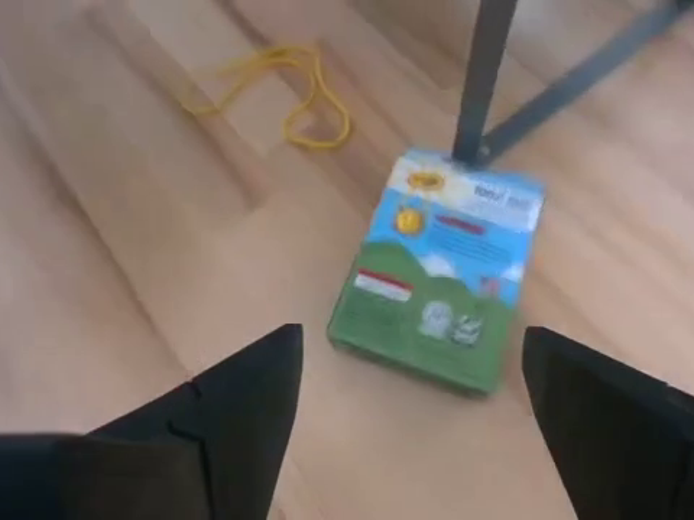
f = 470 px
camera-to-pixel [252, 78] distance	11.5 inches.
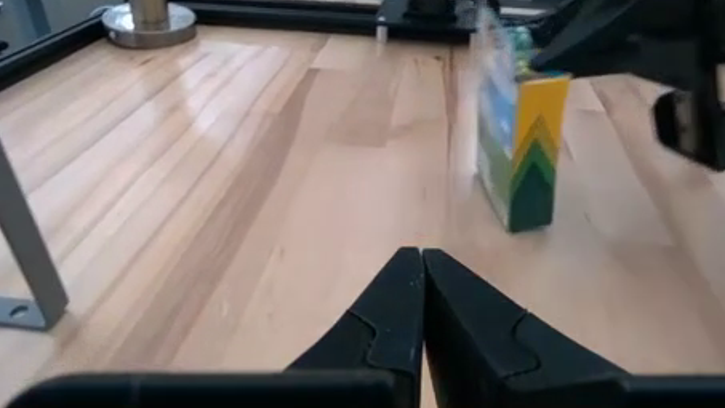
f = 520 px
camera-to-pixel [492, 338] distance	2.7 inches.
